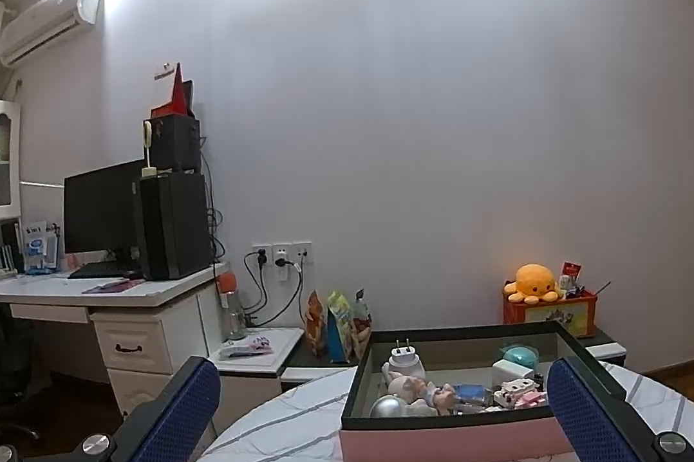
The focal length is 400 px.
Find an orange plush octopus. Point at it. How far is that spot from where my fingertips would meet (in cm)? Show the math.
Where the fingertips would meet: pixel (378, 347), depth ≈ 13.1 cm
Orange plush octopus: pixel (534, 280), depth ≈ 129.9 cm
Ahead = object depth - fingertip depth = 129.9 - 13.1 = 116.8 cm
Right of the fingertips ≈ 53.7 cm
Down from the fingertips ≈ 9.2 cm
Distance = sqrt(ahead^2 + right^2 + down^2) = sqrt(116.8^2 + 53.7^2 + 9.2^2) = 128.9 cm
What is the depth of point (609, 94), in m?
1.39
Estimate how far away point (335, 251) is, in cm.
152.7
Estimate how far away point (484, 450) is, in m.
0.33
